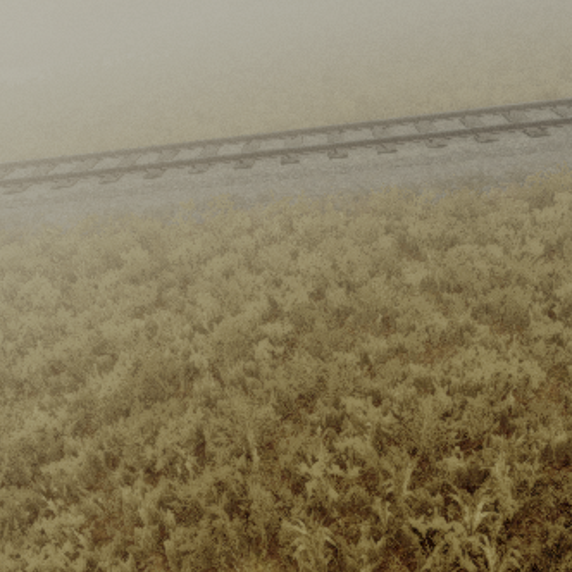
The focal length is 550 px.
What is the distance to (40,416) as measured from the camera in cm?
623

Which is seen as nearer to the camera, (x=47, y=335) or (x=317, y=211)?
(x=47, y=335)

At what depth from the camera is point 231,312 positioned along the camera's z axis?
8056 mm

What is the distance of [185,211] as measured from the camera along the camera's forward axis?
11.4 metres

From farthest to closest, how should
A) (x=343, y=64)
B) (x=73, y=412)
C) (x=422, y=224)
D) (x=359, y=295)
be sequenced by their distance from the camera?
(x=343, y=64) > (x=422, y=224) > (x=359, y=295) > (x=73, y=412)

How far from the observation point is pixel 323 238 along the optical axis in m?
9.71

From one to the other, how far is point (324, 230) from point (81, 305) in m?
4.28

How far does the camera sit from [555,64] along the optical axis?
1952 centimetres

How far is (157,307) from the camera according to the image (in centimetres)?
904

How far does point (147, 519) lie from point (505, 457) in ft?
10.8

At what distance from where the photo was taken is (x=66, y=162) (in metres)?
14.7

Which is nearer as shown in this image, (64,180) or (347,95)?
(64,180)

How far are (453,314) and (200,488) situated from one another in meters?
4.13

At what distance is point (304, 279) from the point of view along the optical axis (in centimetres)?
855

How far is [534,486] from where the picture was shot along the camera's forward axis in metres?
4.82

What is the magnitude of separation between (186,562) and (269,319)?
4.06m

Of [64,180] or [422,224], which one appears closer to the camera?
[422,224]

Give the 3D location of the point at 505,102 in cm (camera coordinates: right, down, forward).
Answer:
(626, -524, 1570)

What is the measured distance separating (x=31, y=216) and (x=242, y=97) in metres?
11.6

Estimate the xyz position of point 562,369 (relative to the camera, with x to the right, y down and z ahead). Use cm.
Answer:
(328, 99, 657)

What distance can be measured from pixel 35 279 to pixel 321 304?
486 cm

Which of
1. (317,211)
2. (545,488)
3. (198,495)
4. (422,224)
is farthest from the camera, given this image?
(317,211)
